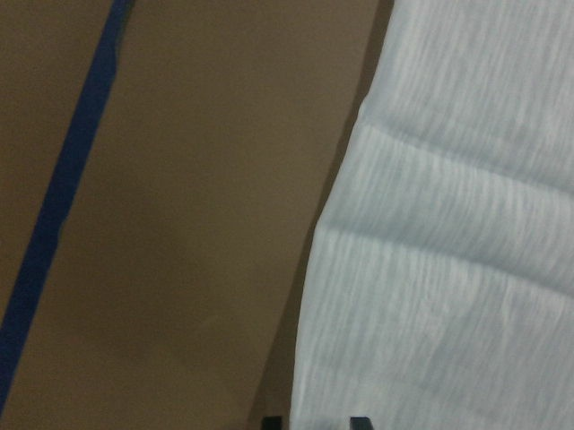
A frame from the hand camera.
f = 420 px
> How far does the spot at pixel <299, 85> lie from the point of view of this shot?
[A] 16.7 cm
[B] 8.0 cm
[C] 3.9 cm
[D] 1.8 cm
A
> Is it more than 7 cm from the camera to the spot at pixel <178, 300>?
[A] No
[B] Yes
B
> What is the true 3D distance from the spot at pixel <369, 399> to the spot at pixel <323, 374>?
[A] 2.2 cm
[B] 1.1 cm
[C] 4.3 cm
[D] 8.5 cm
A
> i need the depth for the spot at pixel <369, 399>
[A] 8.3 cm
[B] 4.1 cm
[C] 34.3 cm
[D] 16.8 cm
D
> The spot at pixel <13, 197> — depth?
[A] 21.9 cm
[B] 15.3 cm
B
> In this photo, does the spot at pixel <323, 374> lie less than 8 cm from the point the shot was taken from?
[A] Yes
[B] No
B
> The spot at pixel <178, 300> is how far from the spot at pixel <299, 85>?
[A] 13.7 cm
[B] 9.7 cm
[C] 6.9 cm
[D] 19.3 cm
B
> depth of the spot at pixel <143, 298>
[A] 11.2 cm
[B] 15.8 cm
B
